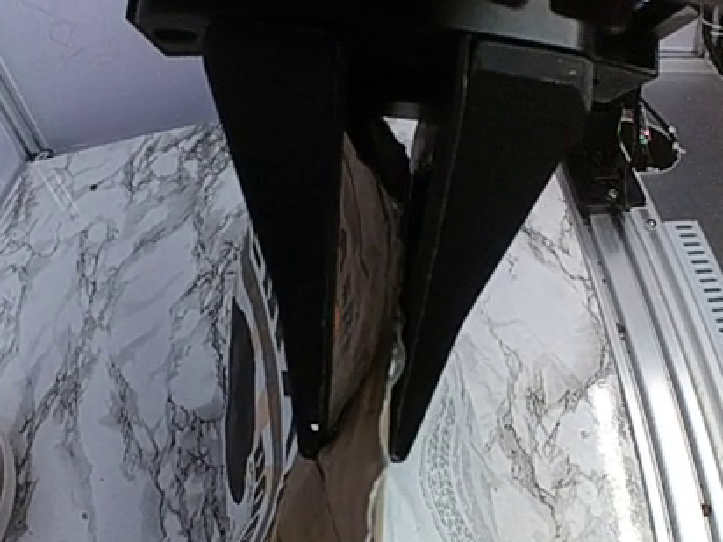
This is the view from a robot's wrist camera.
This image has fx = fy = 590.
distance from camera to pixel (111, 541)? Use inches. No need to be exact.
15 in.
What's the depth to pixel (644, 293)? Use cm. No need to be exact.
47 cm.
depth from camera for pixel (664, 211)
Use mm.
523 mm.
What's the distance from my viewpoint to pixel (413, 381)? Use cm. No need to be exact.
10 cm.
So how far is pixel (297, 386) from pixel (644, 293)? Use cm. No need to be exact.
44 cm.
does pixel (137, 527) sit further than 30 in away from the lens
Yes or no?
No.
